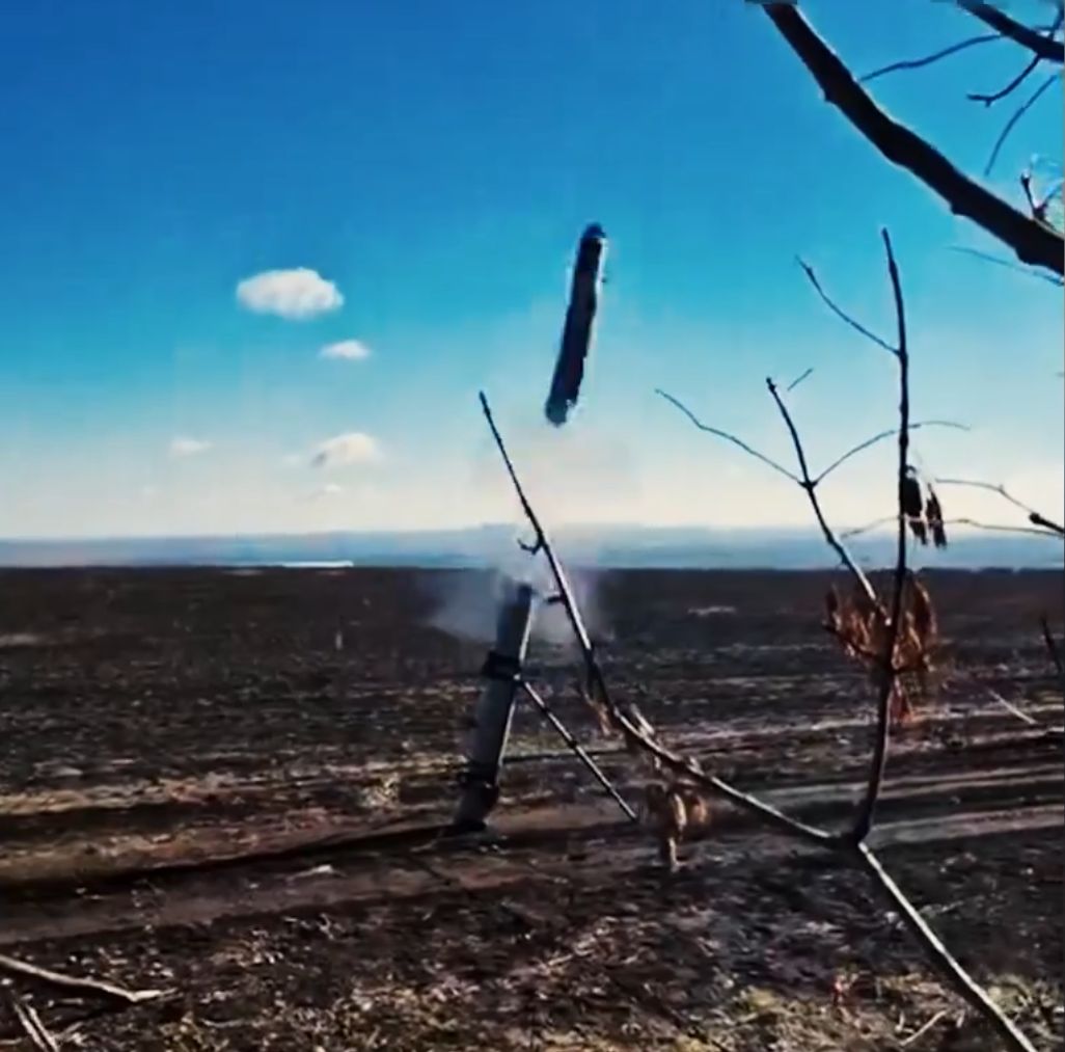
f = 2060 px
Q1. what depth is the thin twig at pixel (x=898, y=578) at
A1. 8.9 ft

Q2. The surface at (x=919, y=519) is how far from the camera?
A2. 9.2 ft

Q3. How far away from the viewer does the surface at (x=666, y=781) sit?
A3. 9.3 ft

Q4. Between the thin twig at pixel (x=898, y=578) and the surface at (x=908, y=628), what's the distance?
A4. 0.3 ft

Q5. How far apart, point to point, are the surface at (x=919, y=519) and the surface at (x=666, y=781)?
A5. 1.6 ft

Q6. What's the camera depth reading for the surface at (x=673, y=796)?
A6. 9.4 ft

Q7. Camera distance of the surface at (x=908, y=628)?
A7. 9.0 ft

